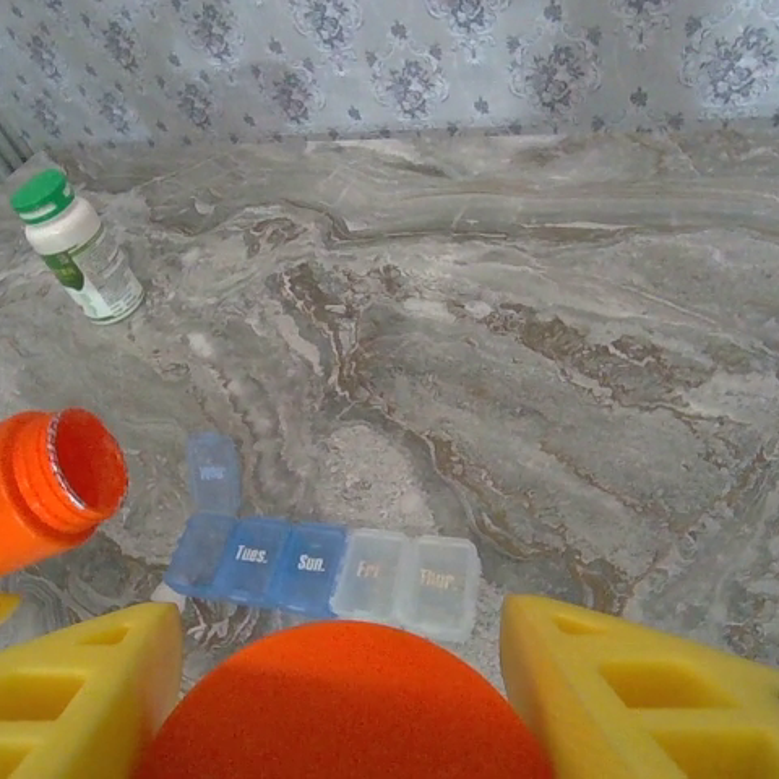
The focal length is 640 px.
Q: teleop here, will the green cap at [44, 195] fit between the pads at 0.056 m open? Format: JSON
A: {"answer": true}
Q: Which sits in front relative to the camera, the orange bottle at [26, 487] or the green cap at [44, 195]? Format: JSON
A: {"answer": "orange bottle"}
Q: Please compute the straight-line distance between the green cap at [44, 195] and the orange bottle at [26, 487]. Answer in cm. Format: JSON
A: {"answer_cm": 27.3}
